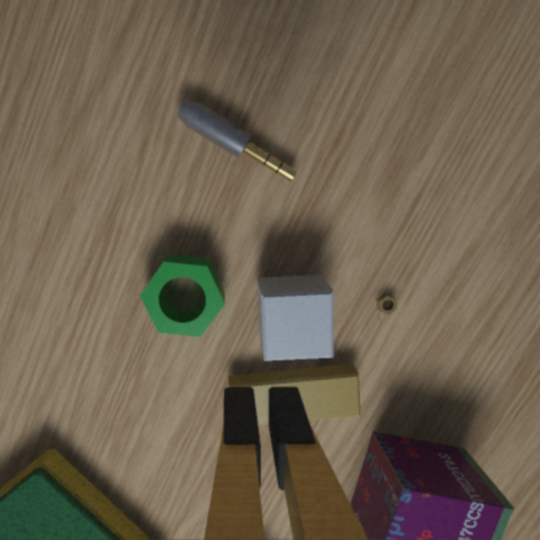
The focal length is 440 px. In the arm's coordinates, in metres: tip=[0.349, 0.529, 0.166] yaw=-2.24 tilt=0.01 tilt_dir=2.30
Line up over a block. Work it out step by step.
Block: pixel (295, 317)
Spot straight below the gripper: (246, 303)
Error right in the image ≈ 0.022 m
Error up in the image ≈ 0.003 m
Image right, in the arm's axes = (cos(yaw), sin(yaw)) = (cos(-2.24), sin(-2.24)) = (-0.620, -0.784)
Image up, in the arm's axes = (-sin(yaw), cos(yaw)) = (0.784, -0.620)
Move = error right * image right + error up * image up = 0.022 * (-0.620, -0.784) + 0.003 * (0.784, -0.620) = (-0.011, -0.019) m
Goal = tip + move = (0.349, 0.529) + (-0.011, -0.019) = (0.338, 0.510) m
Length of the move = sqrt((-0.011)^2 + (-0.019)^2) = 0.022 m
Lined up to begin with (within 0.02 m)? 0.022 >= 0.02, so no
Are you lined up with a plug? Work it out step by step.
Plug: pixel (228, 136)
Spot straight below the gripper: (246, 303)
Error right in the image ≈ -0.009 m
Error up in the image ≈ 0.089 m
Image right, in the arm's axes = (cos(yaw), sin(yaw)) = (cos(-2.24), sin(-2.24)) = (-0.620, -0.784)
Image up, in the arm's axes = (-sin(yaw), cos(yaw)) = (0.784, -0.620)
Move = error right * image right + error up * image up = -0.009 * (-0.620, -0.784) + 0.089 * (0.784, -0.620) = (0.075, -0.048) m
Goal = tip + move = (0.349, 0.529) + (0.075, -0.048) = (0.424, 0.481) m
Length of the move = sqrt(0.075^2 + (-0.048)^2) = 0.089 m
Lined up (within 0.02 m)? 0.089 >= 0.02, so no
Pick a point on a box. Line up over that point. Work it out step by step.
Box: pixel (426, 493)
Spot straight below the gripper: (246, 303)
Error right in the image ≈ 0.087 m
Error up in the image ≈ -0.084 m
Image right, in the arm's axes = (cos(yaw), sin(yaw)) = (cos(-2.24), sin(-2.24)) = (-0.620, -0.784)
Image up, in the arm's axes = (-sin(yaw), cos(yaw)) = (0.784, -0.620)
Move = error right * image right + error up * image up = 0.087 * (-0.620, -0.784) + (-0.084) * (0.784, -0.620) = (-0.120, -0.016) m
Goal = tip + move = (0.349, 0.529) + (-0.120, -0.016) = (0.229, 0.513) m
Length of the move = sqrt((-0.120)^2 + (-0.016)^2) = 0.121 m
Lined up to begin with (within 0.02 m)? 0.121 >= 0.02, so no
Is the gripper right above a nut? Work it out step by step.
Nut: pixel (173, 315)
Spot straight below the gripper: (246, 303)
Error right in the image ≈ -0.040 m
Error up in the image ≈ -0.003 m
Image right, in the arm's axes = (cos(yaw), sin(yaw)) = (cos(-2.24), sin(-2.24)) = (-0.620, -0.784)
Image up, in the arm's axes = (-sin(yaw), cos(yaw)) = (0.784, -0.620)
Move = error right * image right + error up * image up = -0.040 * (-0.620, -0.784) + (-0.003) * (0.784, -0.620) = (0.022, 0.033) m
Goal = tip + move = (0.349, 0.529) + (0.022, 0.033) = (0.371, 0.562) m
Length of the move = sqrt(0.022^2 + 0.033^2) = 0.040 m
Lined up (within 0.02 m)? 0.040 >= 0.02, so no
